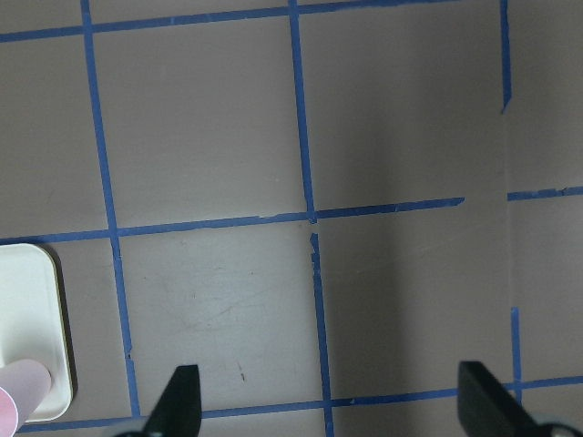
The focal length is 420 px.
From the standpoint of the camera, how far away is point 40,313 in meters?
0.516

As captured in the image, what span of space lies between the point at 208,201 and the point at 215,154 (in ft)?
0.188

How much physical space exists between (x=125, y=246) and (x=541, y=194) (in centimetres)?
50.9

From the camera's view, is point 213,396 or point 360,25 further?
point 213,396

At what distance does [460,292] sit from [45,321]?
20.15 inches

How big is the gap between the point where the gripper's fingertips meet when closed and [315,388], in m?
0.402

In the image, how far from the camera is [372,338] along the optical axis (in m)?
0.526

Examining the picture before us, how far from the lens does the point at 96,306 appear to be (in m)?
0.520

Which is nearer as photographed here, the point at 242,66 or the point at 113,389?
the point at 242,66

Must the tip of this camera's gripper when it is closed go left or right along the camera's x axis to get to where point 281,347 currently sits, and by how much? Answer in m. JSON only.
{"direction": "left", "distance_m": 0.029}

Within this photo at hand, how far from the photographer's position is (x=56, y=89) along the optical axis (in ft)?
1.628

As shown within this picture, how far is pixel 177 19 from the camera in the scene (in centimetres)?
49.0

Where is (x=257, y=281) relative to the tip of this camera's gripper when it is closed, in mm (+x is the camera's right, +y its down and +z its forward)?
(-58, 18, 359)

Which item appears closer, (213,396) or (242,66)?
(242,66)

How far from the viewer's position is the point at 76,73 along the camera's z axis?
1.622 feet

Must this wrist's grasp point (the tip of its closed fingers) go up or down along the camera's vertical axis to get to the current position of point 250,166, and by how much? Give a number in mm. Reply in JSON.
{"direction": "up", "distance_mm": 122}

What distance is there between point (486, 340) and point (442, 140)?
0.254 m

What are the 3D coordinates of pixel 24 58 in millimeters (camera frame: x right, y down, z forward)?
(-316, -190, 493)

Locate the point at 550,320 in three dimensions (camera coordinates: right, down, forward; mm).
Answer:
(320, 126, 526)

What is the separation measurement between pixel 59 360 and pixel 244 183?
1.043 feet

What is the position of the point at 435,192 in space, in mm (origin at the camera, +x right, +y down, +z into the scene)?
(171, -34, 510)

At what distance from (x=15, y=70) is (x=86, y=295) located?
280 millimetres

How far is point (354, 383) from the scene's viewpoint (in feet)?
1.743

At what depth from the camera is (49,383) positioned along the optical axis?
51.8cm

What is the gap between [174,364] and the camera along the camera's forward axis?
0.528 metres
